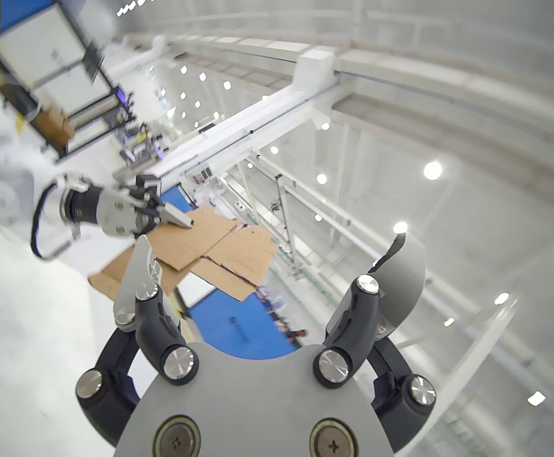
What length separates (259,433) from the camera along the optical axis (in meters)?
0.046

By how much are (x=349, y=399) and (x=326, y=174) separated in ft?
15.475

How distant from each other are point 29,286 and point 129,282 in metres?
0.550

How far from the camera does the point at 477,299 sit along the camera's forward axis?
10.530 feet

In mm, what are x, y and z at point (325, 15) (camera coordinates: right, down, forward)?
(918, -2944, 2653)

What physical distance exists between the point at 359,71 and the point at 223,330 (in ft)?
12.766

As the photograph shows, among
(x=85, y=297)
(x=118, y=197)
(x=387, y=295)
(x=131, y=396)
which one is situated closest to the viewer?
(x=131, y=396)

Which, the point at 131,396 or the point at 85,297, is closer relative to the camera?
the point at 131,396

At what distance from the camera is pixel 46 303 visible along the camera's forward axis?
1.433 feet

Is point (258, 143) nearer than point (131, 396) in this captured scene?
No

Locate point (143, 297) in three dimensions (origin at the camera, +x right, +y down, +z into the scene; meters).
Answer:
(-0.048, 0.030, 0.086)

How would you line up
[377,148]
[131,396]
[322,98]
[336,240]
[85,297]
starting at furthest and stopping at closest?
1. [336,240]
2. [377,148]
3. [322,98]
4. [85,297]
5. [131,396]

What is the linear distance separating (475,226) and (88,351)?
4238 mm

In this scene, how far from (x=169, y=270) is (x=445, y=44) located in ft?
11.684

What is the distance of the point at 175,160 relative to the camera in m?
3.008

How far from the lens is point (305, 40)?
3069 mm

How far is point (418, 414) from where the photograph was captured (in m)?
0.061

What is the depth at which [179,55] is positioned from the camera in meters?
4.895

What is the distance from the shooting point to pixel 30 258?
47.3 cm

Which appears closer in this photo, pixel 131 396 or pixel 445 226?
pixel 131 396

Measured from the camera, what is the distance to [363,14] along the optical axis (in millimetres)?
2396

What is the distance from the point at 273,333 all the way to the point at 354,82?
373.9cm

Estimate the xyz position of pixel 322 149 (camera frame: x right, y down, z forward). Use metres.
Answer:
(1.220, -1.513, 4.104)
